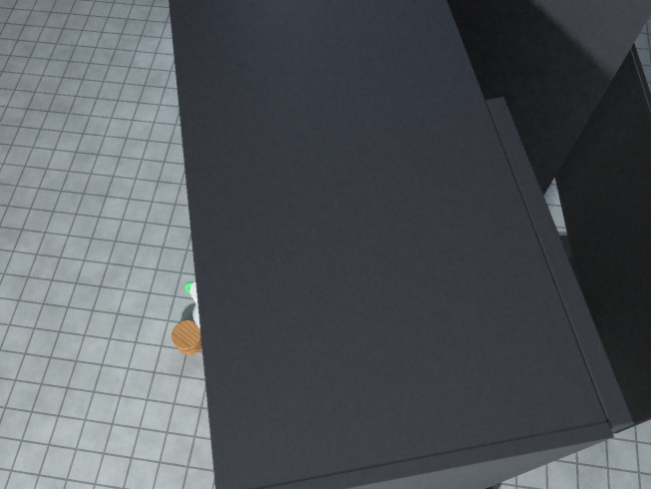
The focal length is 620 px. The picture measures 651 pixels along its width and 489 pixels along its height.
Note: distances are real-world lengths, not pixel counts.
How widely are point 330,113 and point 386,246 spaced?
113 millimetres

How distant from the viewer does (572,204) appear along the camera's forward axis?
1.042 meters

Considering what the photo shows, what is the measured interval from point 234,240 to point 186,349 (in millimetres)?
691

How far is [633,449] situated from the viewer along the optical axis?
993 millimetres

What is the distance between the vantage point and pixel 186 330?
1.052 meters

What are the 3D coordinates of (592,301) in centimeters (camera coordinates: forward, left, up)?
(97.4, -41.9, -9.0)

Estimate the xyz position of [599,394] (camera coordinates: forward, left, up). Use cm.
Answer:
(35.2, -15.5, -8.5)

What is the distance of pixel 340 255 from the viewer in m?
0.392

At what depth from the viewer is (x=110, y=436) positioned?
1.012 m

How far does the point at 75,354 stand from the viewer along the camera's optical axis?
107.4 centimetres

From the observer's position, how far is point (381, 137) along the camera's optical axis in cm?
43.2

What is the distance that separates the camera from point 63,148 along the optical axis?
1.269 m

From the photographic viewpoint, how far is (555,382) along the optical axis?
355 mm

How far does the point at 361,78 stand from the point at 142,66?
1.044 m

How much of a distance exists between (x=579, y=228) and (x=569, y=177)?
0.095 metres

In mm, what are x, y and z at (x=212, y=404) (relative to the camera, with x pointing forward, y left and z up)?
(352, 65, -92)
